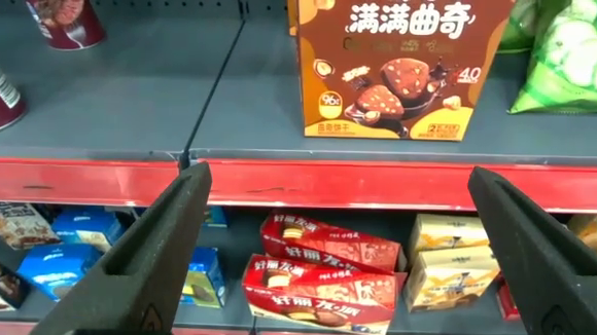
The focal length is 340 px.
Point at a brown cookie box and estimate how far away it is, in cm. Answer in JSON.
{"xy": [417, 44], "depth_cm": 24.1}
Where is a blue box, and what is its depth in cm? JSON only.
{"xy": [56, 265], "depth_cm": 57.0}
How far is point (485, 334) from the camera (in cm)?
60.6
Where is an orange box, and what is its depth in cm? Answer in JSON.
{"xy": [318, 296], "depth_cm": 54.3}
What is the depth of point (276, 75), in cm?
37.9
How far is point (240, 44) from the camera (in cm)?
43.4
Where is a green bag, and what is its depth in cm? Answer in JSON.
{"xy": [589, 72], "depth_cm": 29.7}
